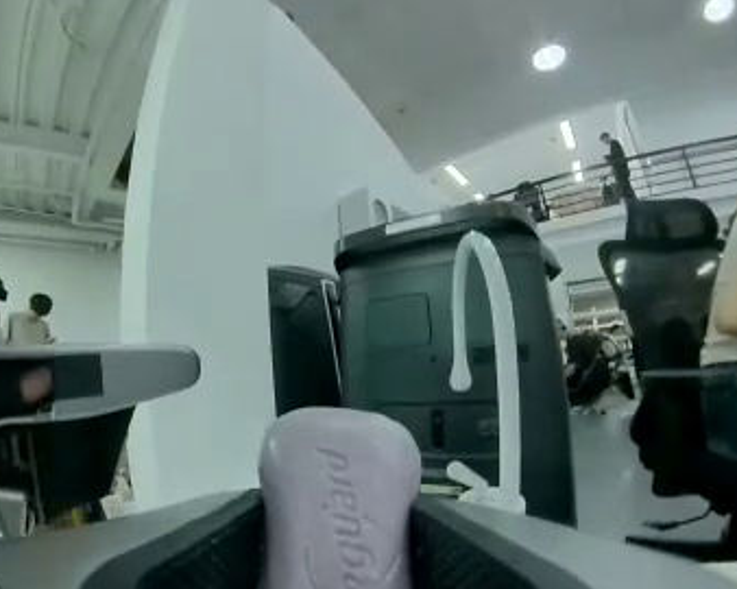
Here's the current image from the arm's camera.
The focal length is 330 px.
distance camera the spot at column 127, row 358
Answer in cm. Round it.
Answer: 13 centimeters
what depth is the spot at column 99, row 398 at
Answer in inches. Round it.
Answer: 4 inches
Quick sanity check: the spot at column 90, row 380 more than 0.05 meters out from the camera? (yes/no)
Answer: yes
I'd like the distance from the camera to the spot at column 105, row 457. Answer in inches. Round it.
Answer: 5 inches
